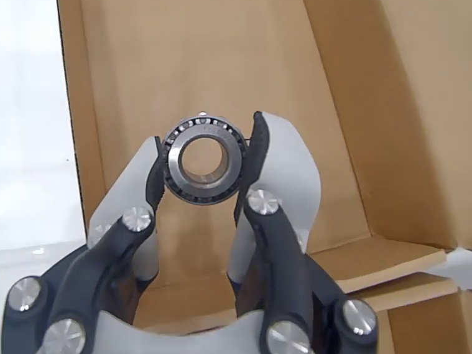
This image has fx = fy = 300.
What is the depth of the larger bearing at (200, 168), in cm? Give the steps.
Real size ≈ 3.7 cm
Edge pixels: (194, 202), (210, 116)
Apparent size = √((210 - 194)² + (202 - 116)²) = 87 px
Depth = focal length · real size / apparent size = 300 · 3.7 / 87 = 12.8 cm
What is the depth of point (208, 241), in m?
0.220
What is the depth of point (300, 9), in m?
0.263
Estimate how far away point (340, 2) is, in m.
0.227
